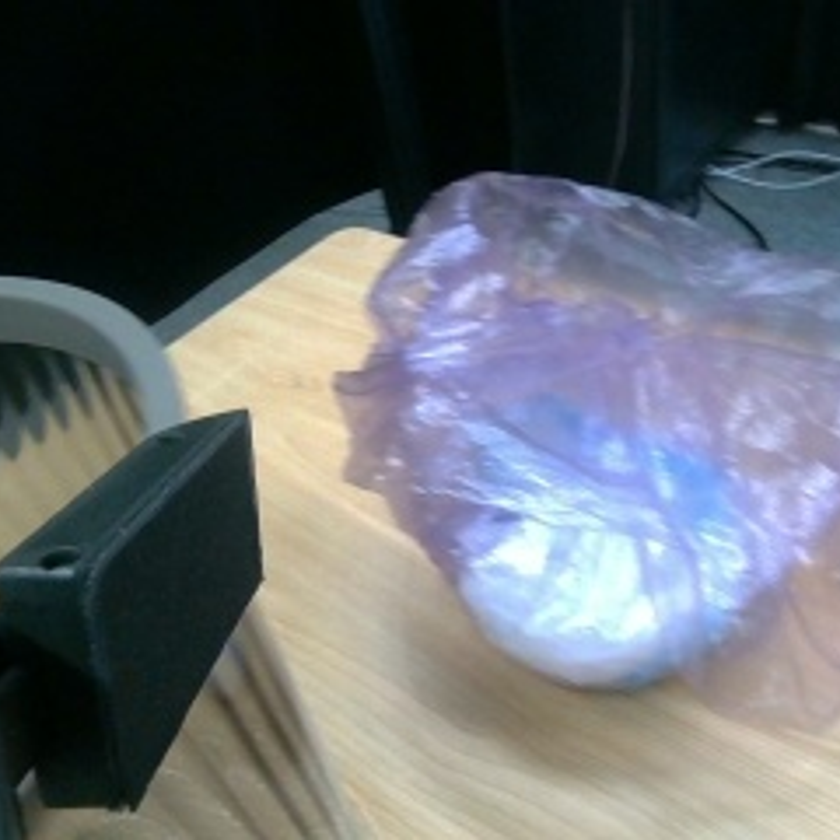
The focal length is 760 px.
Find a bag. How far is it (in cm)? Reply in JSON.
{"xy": [635, 474], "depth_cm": 31.3}
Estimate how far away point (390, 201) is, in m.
1.66
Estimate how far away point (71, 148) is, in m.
1.21
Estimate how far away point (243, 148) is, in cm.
148.4
